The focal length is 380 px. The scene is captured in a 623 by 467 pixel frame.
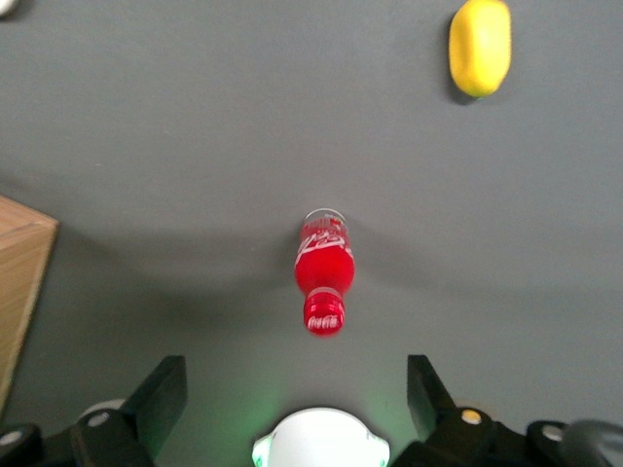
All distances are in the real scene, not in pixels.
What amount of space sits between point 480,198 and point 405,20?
19.9 cm

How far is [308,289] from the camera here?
285mm

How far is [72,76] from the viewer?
0.37 meters

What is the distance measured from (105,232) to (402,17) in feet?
1.27

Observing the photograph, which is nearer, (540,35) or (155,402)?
(155,402)

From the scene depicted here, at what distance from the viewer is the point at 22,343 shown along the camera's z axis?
470 millimetres

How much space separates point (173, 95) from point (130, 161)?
0.09 m

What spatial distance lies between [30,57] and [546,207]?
558mm

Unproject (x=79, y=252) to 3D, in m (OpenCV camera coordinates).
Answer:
(-0.274, 0.022, 0.431)

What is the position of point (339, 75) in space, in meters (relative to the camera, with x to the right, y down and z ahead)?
(0.023, -0.157, 0.371)

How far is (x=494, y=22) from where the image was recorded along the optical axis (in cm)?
32.1

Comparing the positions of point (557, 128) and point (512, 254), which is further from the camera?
point (512, 254)

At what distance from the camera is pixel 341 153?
39.5 centimetres

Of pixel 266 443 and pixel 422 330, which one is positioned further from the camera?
pixel 266 443

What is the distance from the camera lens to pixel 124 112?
38.2 centimetres

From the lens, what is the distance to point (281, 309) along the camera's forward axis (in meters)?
0.46

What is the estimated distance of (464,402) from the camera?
1.638 ft

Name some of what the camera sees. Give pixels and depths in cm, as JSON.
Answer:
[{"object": "coke bottle", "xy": [324, 267], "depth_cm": 29.1}]
